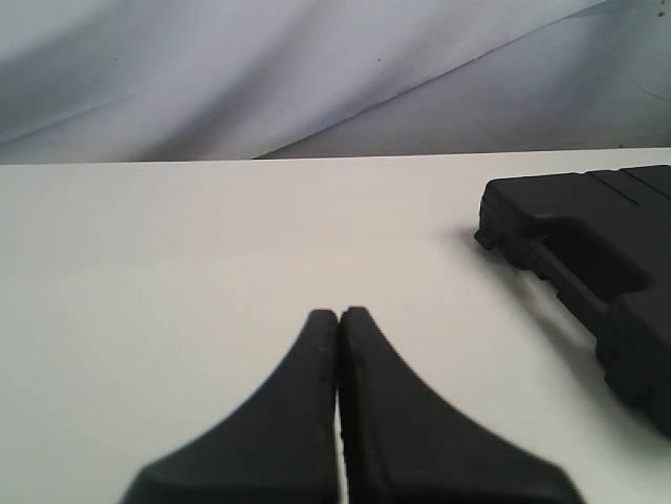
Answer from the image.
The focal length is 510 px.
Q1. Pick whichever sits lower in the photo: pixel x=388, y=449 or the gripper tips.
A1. pixel x=388, y=449

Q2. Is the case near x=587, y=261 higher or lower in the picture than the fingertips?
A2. higher

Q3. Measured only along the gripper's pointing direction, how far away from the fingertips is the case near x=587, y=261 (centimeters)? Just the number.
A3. 29

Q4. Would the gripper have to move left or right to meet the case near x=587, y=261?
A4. right

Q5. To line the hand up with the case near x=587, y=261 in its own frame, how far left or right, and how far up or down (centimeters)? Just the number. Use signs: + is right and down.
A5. [21, 10]

